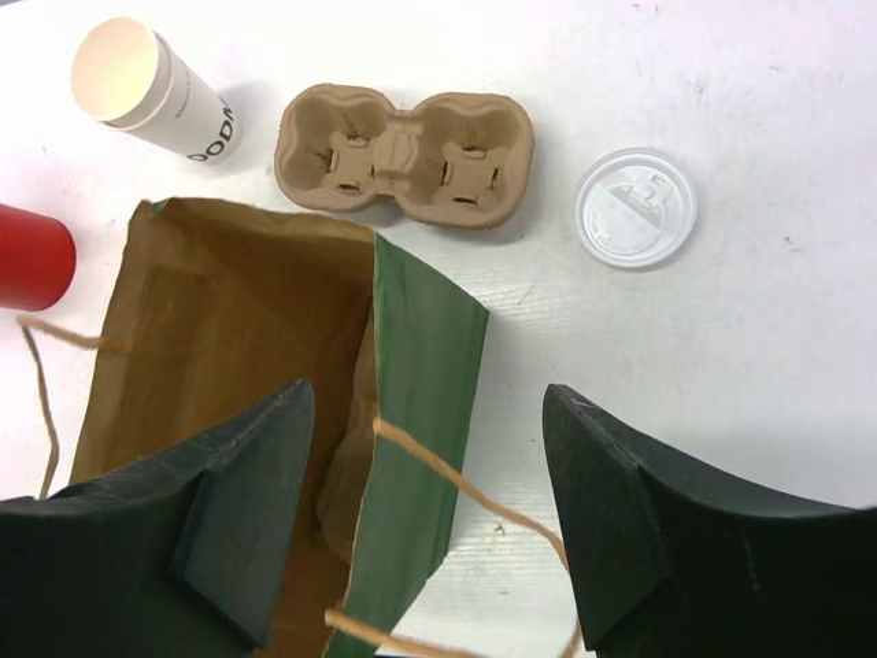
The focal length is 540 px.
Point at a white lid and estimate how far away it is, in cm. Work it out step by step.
Location: (637, 199)
Opposite edges: (576, 208), (696, 208)
Apparent span = 696 - 576 = 120 px
Actual span ≈ 9.0 cm
Depth = focal length × actual span / apparent span = 540 × 9.0 / 120 = 40.5 cm
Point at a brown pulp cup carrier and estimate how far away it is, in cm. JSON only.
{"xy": [452, 158], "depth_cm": 45.9}
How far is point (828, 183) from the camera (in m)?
0.397
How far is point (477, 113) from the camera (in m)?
0.417
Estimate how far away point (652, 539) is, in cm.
7.6
